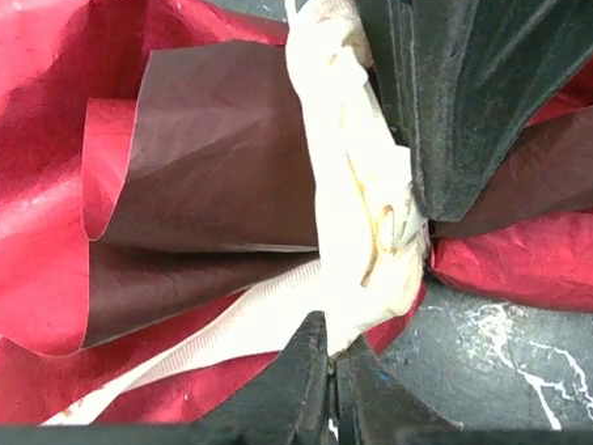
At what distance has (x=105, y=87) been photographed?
0.155m

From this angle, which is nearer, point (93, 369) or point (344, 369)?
point (344, 369)

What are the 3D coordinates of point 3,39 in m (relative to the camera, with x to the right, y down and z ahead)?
(-0.068, -0.042, 0.139)

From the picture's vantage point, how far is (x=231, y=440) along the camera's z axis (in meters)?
0.037

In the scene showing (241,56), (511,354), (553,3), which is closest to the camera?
(553,3)

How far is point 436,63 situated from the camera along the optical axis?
99mm

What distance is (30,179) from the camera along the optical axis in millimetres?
160

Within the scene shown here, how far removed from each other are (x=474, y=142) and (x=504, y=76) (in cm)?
1.4

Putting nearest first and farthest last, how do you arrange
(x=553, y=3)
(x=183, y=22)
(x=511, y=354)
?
(x=553, y=3) < (x=183, y=22) < (x=511, y=354)

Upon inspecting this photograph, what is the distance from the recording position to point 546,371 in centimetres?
19.3

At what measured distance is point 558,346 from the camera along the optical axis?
19.4 centimetres

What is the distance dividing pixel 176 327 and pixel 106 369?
2.0 centimetres

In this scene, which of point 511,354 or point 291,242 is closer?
point 291,242

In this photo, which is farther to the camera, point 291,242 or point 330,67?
point 291,242

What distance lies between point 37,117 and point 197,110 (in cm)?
5.8

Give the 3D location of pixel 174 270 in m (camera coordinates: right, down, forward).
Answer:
(-0.029, 0.012, 0.137)

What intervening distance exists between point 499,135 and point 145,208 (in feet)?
0.247

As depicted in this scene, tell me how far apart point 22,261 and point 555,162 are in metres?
0.131

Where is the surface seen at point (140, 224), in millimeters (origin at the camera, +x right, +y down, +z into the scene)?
(-31, 1, 115)

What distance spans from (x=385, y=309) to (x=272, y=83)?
0.054 metres

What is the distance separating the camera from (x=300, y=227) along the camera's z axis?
5.19 inches

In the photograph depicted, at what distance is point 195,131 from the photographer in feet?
0.373

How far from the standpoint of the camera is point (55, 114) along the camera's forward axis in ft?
0.499
